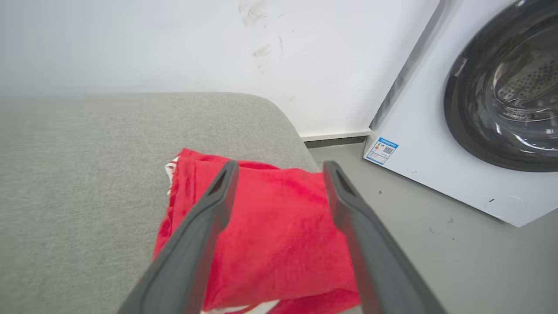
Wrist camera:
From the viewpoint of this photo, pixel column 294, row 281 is 15.7 cm away.
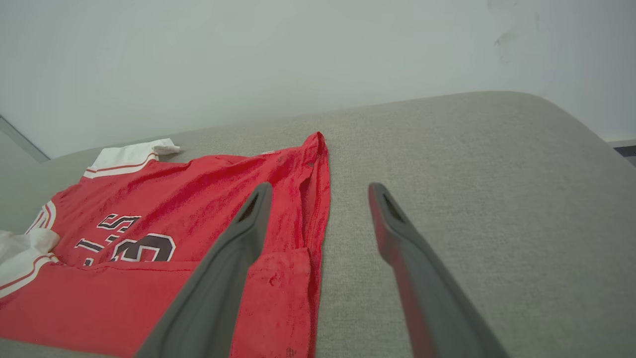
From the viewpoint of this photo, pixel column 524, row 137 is 28.1 cm away.
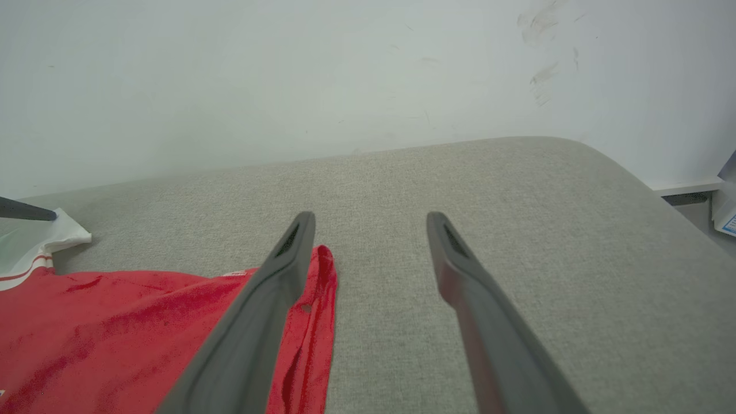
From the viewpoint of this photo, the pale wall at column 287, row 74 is 48.6 cm away.
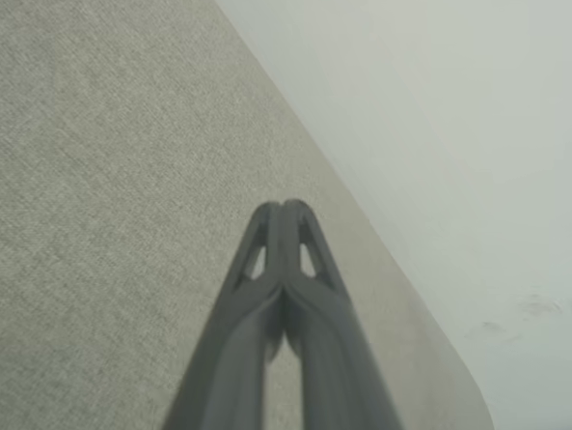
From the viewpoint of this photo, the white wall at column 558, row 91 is 60.9 cm away.
